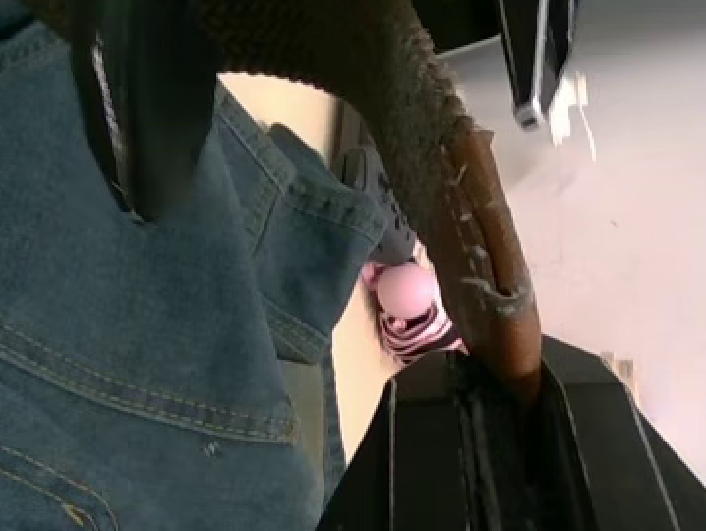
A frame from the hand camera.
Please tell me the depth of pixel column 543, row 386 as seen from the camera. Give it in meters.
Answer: 0.072 meters.
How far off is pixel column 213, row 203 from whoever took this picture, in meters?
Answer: 0.344 meters.
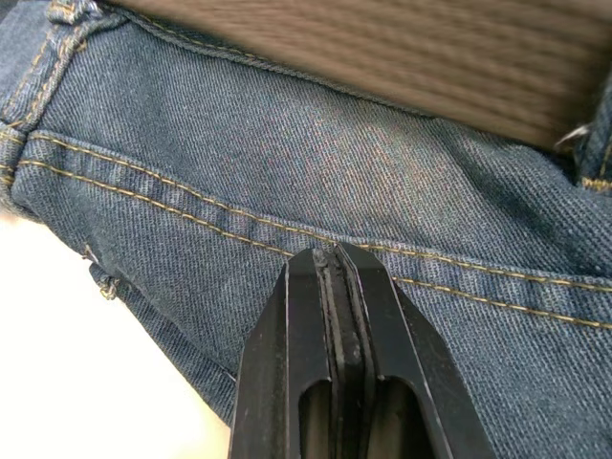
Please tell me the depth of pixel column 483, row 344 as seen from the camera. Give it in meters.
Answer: 0.087 meters.
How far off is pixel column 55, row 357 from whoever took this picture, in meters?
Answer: 0.116 meters.
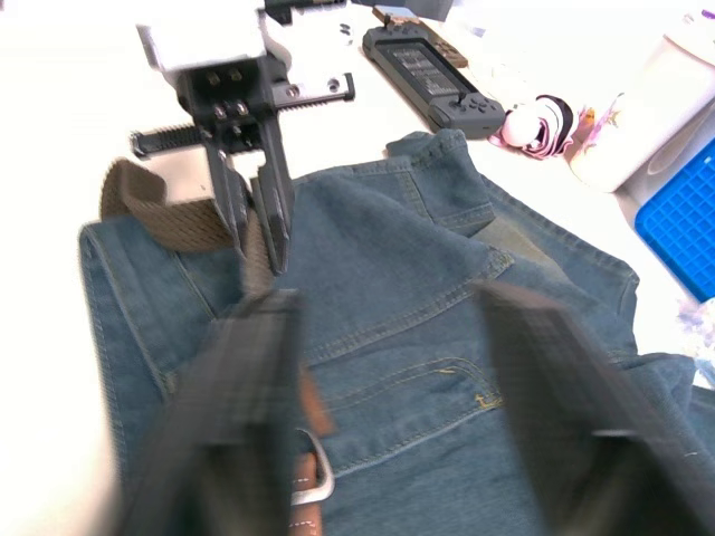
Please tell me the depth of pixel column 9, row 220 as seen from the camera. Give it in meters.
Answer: 0.268 meters.
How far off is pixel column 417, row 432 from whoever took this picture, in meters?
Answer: 0.245 meters.
